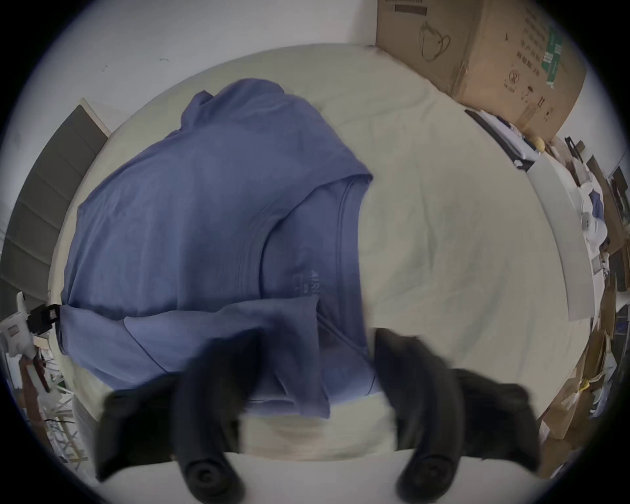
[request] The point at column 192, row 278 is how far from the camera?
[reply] Around 139 mm.
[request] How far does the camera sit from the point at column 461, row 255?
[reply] Around 128 mm.
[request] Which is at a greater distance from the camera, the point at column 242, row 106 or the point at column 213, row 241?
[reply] The point at column 242, row 106.
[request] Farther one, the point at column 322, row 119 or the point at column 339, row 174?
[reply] The point at column 322, row 119.
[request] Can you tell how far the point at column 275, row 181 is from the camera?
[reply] Around 160 mm.
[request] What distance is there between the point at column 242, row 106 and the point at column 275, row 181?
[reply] Around 177 mm.
